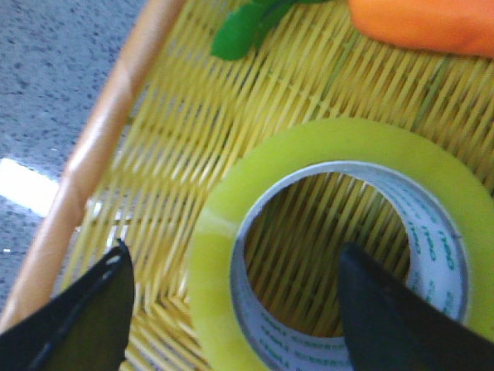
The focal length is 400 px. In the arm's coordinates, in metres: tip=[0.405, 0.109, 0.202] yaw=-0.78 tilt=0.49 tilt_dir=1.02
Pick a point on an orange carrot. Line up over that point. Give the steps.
Orange carrot: pixel (441, 12)
Going straight down, the gripper lands at: (244, 259)
Offset right in the picture ~ 0.082 m
Offset up in the picture ~ 0.095 m
Picture right, in the arm's axes = (cos(yaw), sin(yaw)) = (cos(-0.78), sin(-0.78)) = (0.711, -0.703)
Picture up, in the arm's axes = (-sin(yaw), cos(yaw)) = (0.703, 0.711)
Move = offset right * picture right + offset up * picture up = 0.082 * (0.711, -0.703) + 0.095 * (0.703, 0.711) = (0.125, 0.010) m
Target = tip + move = (0.405, 0.109) + (0.125, 0.010) = (0.530, 0.119) m
Distance to move = sqrt(0.125**2 + 0.010**2) = 0.125 m
Lined up before moving (within 0.02 m)? 0.125 >= 0.02, so no
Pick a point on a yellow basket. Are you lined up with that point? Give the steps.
Yellow basket: pixel (180, 113)
Going straight down, the gripper lands at: (244, 259)
Offset right in the picture ~ -0.027 m
Offset up in the picture ~ 0.060 m
Picture right, in the arm's axes = (cos(yaw), sin(yaw)) = (cos(-0.78), sin(-0.78)) = (0.711, -0.703)
Picture up, in the arm's axes = (-sin(yaw), cos(yaw)) = (0.703, 0.711)
Move = offset right * picture right + offset up * picture up = -0.027 * (0.711, -0.703) + 0.060 * (0.703, 0.711) = (0.023, 0.062) m
Target = tip + move = (0.405, 0.109) + (0.023, 0.062) = (0.428, 0.171) m
Distance to move = sqrt(0.023**2 + 0.062**2) = 0.066 m
Lined up (within 0.02 m)? 0.066 >= 0.02, so no
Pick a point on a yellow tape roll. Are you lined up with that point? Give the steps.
Yellow tape roll: pixel (445, 208)
Going straight down, the gripper lands at: (244, 259)
Offset right in the picture ~ 0.070 m
Offset up in the picture ~ 0.016 m
Picture right, in the arm's axes = (cos(yaw), sin(yaw)) = (cos(-0.78), sin(-0.78)) = (0.711, -0.703)
Picture up, in the arm's axes = (-sin(yaw), cos(yaw)) = (0.703, 0.711)
Move = offset right * picture right + offset up * picture up = 0.070 * (0.711, -0.703) + 0.016 * (0.703, 0.711) = (0.061, -0.038) m
Target = tip + move = (0.405, 0.109) + (0.061, -0.038) = (0.466, 0.071) m
Distance to move = sqrt(0.061**2 + (-0.038)**2) = 0.072 m
Lined up (within 0.02 m)? 0.072 >= 0.02, so no
